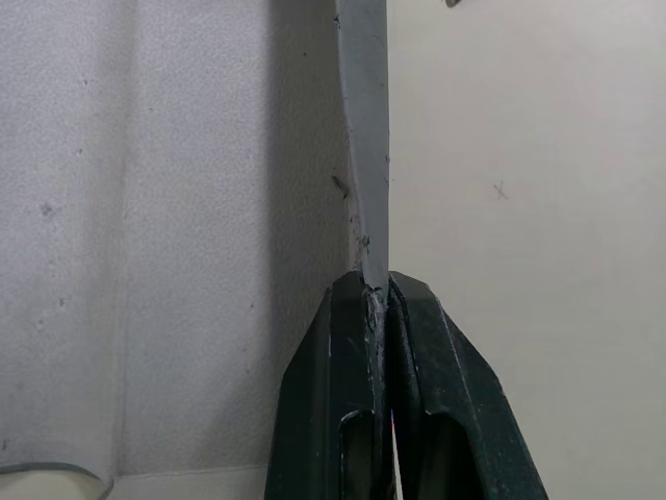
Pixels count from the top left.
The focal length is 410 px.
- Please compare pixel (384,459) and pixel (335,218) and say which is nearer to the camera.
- Pixel (384,459)
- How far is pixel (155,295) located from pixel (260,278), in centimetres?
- Around 2.7 centimetres
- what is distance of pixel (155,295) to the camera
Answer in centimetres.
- Around 10.4 centimetres
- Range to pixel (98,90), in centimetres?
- Around 11.4 centimetres
